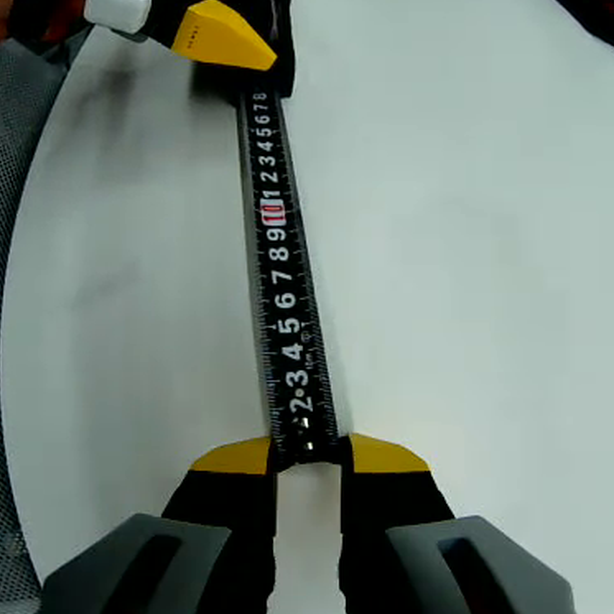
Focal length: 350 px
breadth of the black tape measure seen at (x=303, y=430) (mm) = 21
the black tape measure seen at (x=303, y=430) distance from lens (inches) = 4.1
